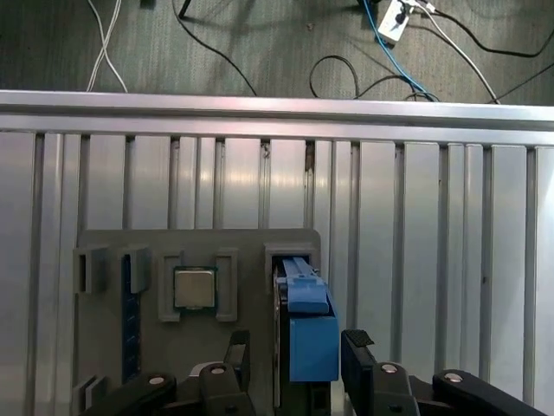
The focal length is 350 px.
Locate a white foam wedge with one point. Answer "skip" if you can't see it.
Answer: skip
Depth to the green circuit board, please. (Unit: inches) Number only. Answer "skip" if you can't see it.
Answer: skip
Check whether the camera can see a square processor chip.
Answer: yes
Which is at less depth: the point at (59, 75) or the point at (44, 295)?
Answer: point at (44, 295)
Can you see whether the point at (337, 218) or the point at (209, 86) is farther from the camera?
Answer: point at (209, 86)
